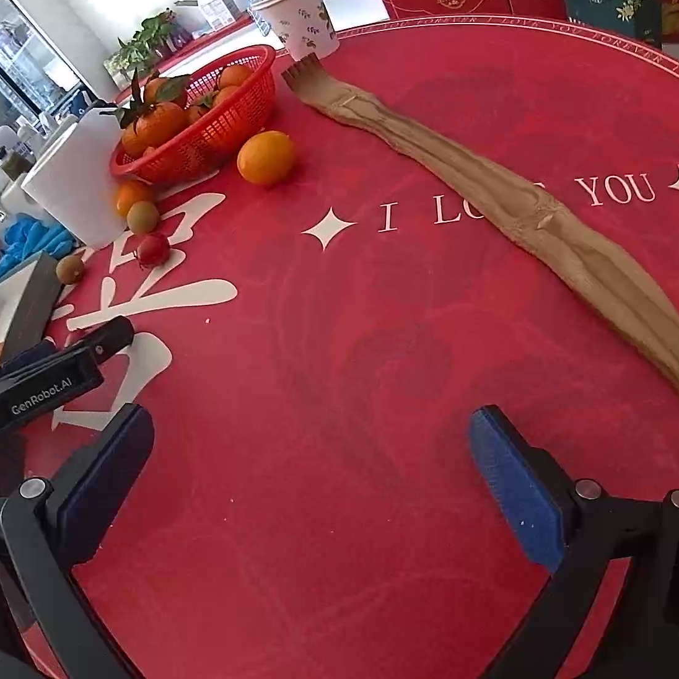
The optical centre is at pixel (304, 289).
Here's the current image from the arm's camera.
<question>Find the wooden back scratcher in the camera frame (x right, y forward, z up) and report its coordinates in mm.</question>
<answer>(107, 103, 3)</answer>
